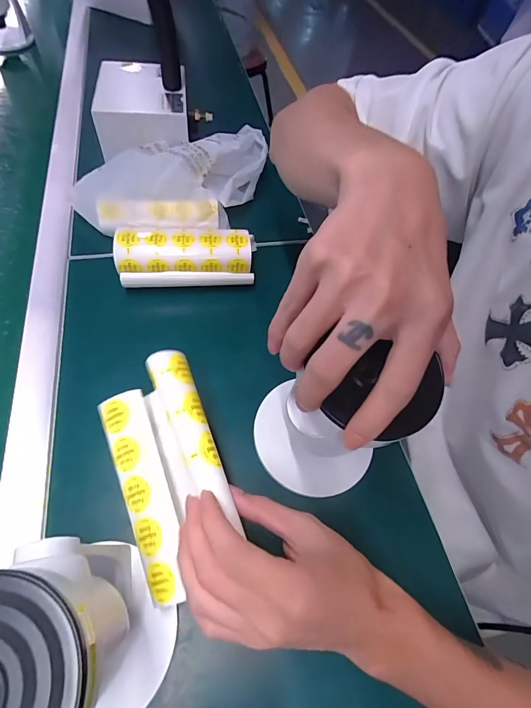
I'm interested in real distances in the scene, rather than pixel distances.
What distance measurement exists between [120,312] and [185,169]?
208mm

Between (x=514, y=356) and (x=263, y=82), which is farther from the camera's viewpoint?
(x=263, y=82)

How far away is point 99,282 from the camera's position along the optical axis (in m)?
0.485

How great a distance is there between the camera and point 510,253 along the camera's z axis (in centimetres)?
25.2

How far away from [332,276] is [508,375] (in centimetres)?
16.0

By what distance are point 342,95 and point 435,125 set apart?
0.085 m

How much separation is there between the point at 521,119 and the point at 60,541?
1.252 feet

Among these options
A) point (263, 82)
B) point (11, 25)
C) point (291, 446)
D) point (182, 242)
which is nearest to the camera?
point (291, 446)

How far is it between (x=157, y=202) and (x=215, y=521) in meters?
0.436

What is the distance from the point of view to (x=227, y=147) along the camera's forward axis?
502mm

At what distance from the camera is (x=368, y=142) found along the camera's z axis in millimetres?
221

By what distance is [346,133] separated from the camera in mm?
243

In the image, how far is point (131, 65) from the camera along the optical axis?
0.557 metres

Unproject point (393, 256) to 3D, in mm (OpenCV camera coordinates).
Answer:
(61, -47, 172)

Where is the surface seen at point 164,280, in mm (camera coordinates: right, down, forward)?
(-125, -90, 444)

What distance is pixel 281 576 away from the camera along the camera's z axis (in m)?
0.190

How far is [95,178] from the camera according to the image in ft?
1.593

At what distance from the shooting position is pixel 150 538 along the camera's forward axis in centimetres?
26.6

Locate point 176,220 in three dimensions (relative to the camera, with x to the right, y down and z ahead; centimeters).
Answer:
(-12.5, -18.7, 50.3)

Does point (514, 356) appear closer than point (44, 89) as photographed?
Yes

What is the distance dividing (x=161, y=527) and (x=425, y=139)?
1.138 feet

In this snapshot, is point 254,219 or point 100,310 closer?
point 100,310

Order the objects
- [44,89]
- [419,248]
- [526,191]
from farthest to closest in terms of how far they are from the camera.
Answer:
[44,89]
[526,191]
[419,248]
